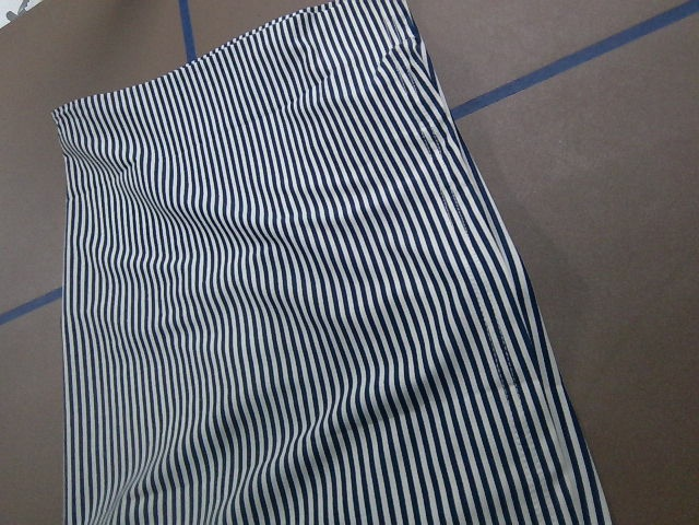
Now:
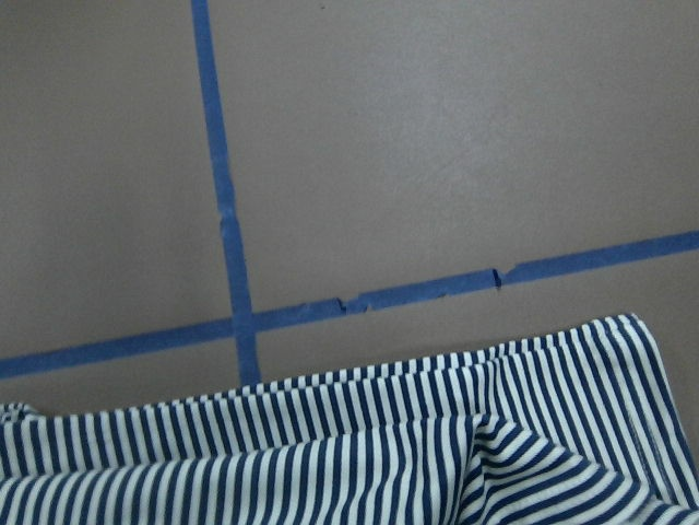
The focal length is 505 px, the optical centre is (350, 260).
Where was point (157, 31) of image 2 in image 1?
[168, 64]
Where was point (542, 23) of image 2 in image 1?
out of view
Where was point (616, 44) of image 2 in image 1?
out of view
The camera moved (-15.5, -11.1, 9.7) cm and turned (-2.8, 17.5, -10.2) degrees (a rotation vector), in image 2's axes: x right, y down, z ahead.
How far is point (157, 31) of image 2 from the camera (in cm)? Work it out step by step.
Match in image 1: (168, 64)
Lens distortion: small
With the camera's turn undone = (168, 64) rotated by (2.8, -17.5, 10.2) degrees = (10, -52)
Disparity in x = 10 - 157 = -147 px
Pixels from centre = 10 - 350 = -340 px
Depth = (focal length × move right - pixels from centre × move ahead) / disparity = (505 × (-15.5) - (-340) × 9.7) / (-147) = (-7827.5 - (-3298)) / (-147) = -4529.5 / (-147) = 30.8 cm
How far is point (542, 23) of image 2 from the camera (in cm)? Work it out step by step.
Match in image 1: out of view, so can't triangulate
Estimated depth ≈ 29.9 cm
